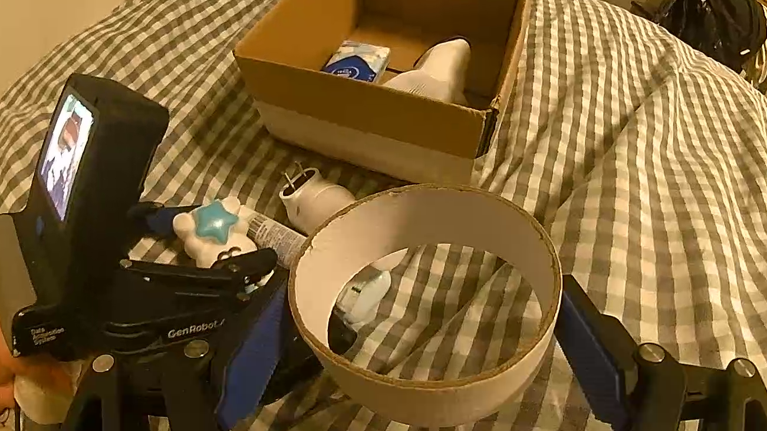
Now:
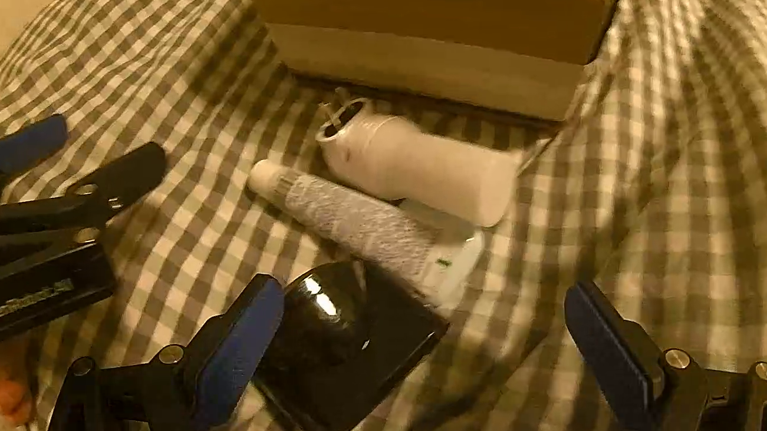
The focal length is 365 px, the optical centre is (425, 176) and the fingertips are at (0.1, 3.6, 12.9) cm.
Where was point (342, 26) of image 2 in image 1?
[305, 115]
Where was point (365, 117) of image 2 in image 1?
[313, 183]
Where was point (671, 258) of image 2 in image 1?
[506, 295]
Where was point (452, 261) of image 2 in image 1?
[362, 289]
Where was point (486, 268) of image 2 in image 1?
[393, 300]
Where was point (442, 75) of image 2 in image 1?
[375, 156]
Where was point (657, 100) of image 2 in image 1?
[557, 180]
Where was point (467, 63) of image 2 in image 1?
[391, 150]
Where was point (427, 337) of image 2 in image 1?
[338, 341]
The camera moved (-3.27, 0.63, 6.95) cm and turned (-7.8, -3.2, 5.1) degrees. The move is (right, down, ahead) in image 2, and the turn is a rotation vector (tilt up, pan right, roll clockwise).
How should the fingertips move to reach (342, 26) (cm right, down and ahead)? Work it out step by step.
Match in image 1: (305, 115)
Lens distortion: too large to triangulate
Depth by eye ≈ 16.6 cm
Right of the camera ≈ -4.1 cm
Down from the camera ≈ -7.4 cm
From the fingertips = (right, down, depth) - fingertips = (-4.1, -7.4, 16.6) - (0.1, 3.6, 12.9) = (-4.2, -11.0, 3.7) cm
Between the fingers? no
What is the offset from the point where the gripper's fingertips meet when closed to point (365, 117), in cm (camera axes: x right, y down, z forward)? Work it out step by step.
Match in image 1: (313, 183)
Lens distortion: too large to triangulate
Depth by eye ≈ 18.2 cm
Right of the camera = (x - centre x) × depth / focal length = (365 - 425) × 18.2 / 365 = -3.0 cm
Down from the camera = (y - centre y) × depth / focal length = (117 - 176) × 18.2 / 365 = -2.9 cm
From the fingertips = (right, down, depth) - fingertips = (-3.0, -2.9, 18.2) - (0.1, 3.6, 12.9) = (-3.1, -6.5, 5.3) cm
Between the fingers? no
